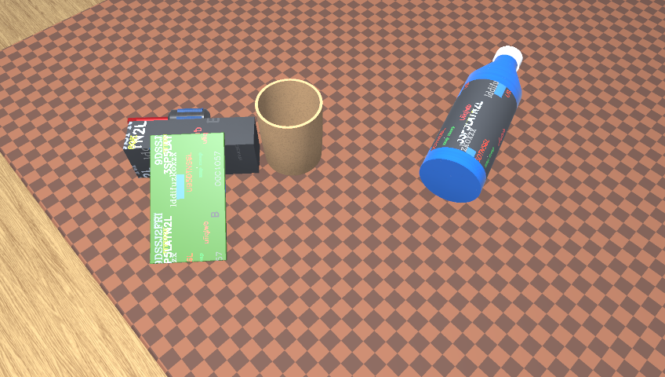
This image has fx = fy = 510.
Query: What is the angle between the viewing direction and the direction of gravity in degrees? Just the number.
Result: 34
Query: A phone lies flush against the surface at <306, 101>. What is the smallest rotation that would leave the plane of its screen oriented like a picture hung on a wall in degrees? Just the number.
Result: 1
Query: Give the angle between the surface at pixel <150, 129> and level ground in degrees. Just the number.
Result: 0
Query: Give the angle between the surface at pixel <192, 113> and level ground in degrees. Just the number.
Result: 6
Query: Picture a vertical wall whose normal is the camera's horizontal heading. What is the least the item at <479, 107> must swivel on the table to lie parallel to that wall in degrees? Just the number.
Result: 62
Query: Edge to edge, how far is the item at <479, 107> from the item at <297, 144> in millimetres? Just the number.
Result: 101
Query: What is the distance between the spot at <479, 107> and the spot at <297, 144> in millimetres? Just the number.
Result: 180
